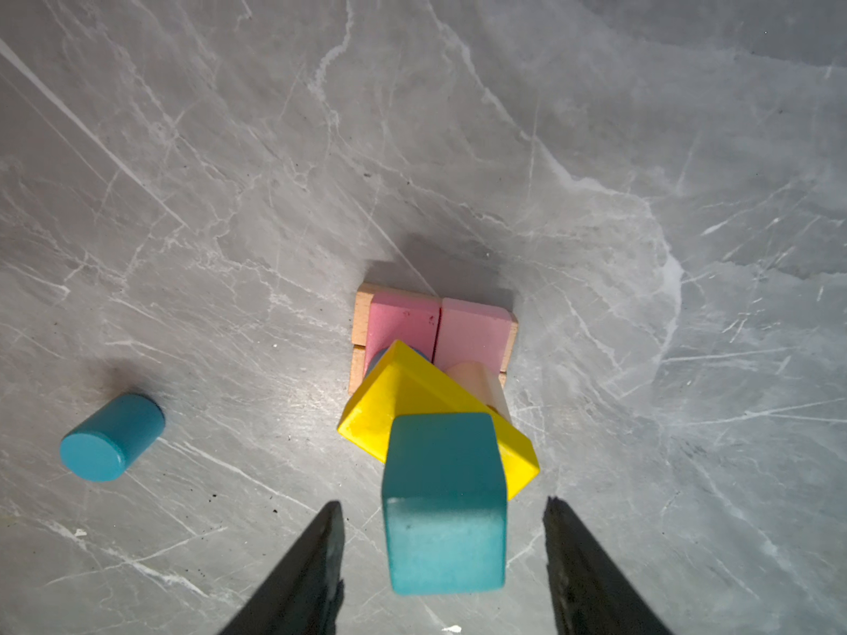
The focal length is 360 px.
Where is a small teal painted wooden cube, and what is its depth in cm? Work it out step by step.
Pixel: (444, 487)
Edges: (382, 505), (506, 501)
Apparent size = √((506 - 382)² + (505 - 501)²) = 124 px
Actual size ≈ 2.9 cm
Distance = focal length × actual size / apparent size = 360 × 2.9 / 124 = 8.4 cm
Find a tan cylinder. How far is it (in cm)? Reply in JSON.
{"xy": [470, 373], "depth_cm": 15.1}
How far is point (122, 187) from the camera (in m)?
0.160
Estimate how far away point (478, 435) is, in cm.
10.0
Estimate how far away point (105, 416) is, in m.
0.176
